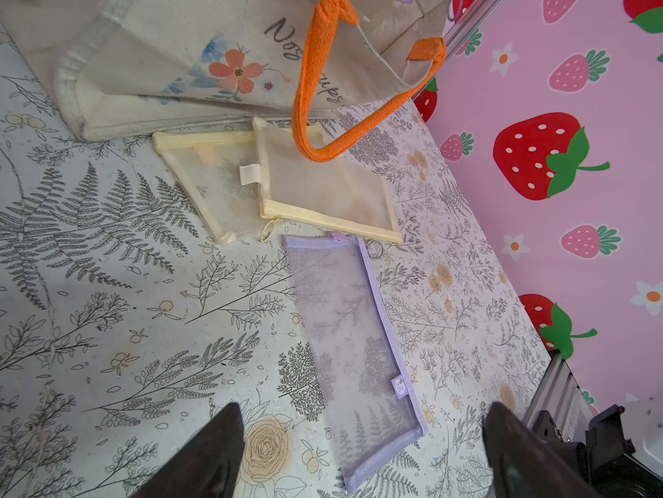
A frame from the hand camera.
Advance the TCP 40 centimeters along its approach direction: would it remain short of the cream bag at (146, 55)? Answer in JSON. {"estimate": false}
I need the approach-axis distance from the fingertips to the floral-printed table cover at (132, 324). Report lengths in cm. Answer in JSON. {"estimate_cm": 9.9}
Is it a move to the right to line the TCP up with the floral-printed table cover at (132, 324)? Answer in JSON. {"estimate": false}
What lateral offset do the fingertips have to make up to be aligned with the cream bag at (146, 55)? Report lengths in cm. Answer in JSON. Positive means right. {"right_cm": -16.1}
